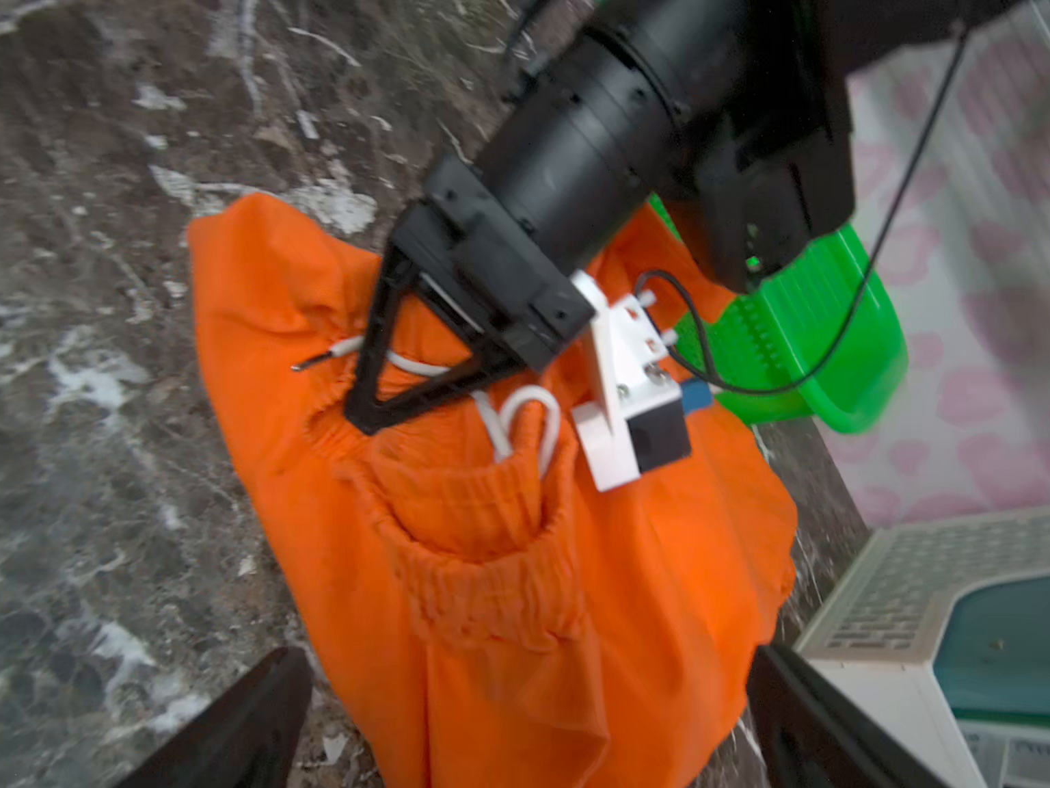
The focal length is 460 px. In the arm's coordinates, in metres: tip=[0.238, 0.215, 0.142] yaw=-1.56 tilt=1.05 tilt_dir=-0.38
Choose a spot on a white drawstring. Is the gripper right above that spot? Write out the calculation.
White drawstring: at (498, 423)
Where the gripper would land: (375, 667)
Gap right in the picture ~ 0.012 m
Gap up in the picture ~ 0.071 m
Picture right, in the arm's axes = (cos(yaw), sin(yaw)) = (cos(-1.56), sin(-1.56)) = (0.011, -1.000)
Picture up, in the arm's axes = (-sin(yaw), cos(yaw)) = (1.000, 0.011)
Move = gap right * picture right + gap up * picture up = 0.012 * (0.011, -1.000) + 0.071 * (1.000, 0.011) = (0.071, -0.011) m
Goal = tip + move = (0.238, 0.215) + (0.071, -0.011) = (0.309, 0.204) m
Length of the move = sqrt(0.071**2 + (-0.011)**2) = 0.072 m
Lined up (within 0.02 m)? 0.072 >= 0.02, so no
